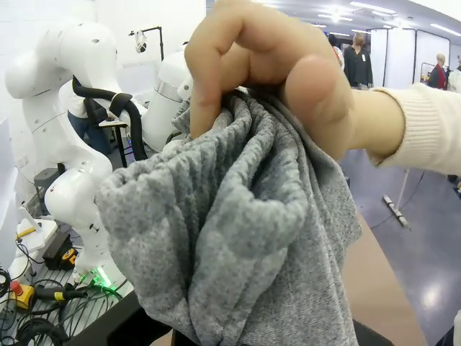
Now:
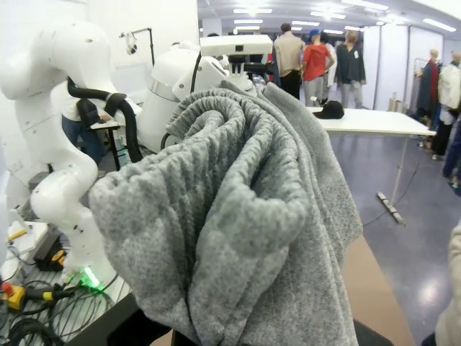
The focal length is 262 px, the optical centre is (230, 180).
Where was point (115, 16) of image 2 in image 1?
[124, 14]
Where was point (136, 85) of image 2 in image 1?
[144, 83]
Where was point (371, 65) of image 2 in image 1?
[378, 69]
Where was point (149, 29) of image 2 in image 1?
[159, 28]
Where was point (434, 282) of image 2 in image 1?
[438, 286]
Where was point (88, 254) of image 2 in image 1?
[101, 253]
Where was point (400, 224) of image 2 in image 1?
[405, 228]
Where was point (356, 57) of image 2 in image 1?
[364, 60]
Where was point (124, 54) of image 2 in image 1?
[133, 52]
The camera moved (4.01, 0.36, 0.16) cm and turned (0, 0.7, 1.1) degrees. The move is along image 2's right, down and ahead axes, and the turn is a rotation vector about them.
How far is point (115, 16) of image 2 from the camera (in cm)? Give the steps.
In image 1: (124, 14)
Lens distortion: too large to triangulate
Depth by eye ≈ 294.4 cm
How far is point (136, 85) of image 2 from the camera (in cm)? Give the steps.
In image 1: (144, 83)
Lens distortion: too large to triangulate
Depth by eye ≈ 229.5 cm
